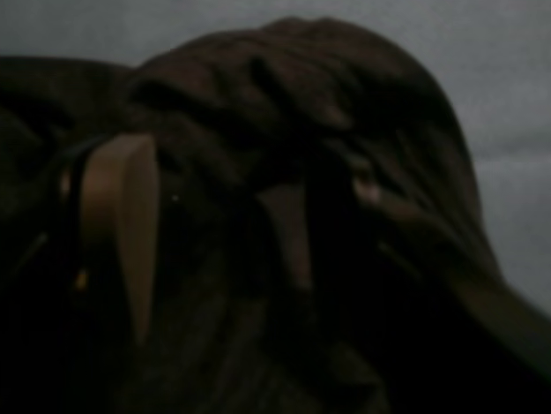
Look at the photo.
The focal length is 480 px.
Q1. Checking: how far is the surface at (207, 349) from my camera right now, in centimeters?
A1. approximately 15.7 cm

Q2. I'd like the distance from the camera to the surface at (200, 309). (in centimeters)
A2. approximately 15.9 cm

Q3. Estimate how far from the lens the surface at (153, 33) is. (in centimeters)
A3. approximately 20.5 cm

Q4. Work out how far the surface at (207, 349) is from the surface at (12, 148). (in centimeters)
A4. approximately 9.6 cm

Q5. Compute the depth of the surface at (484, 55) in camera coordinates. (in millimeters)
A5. approximately 232 mm

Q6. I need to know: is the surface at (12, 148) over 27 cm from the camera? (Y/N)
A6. N

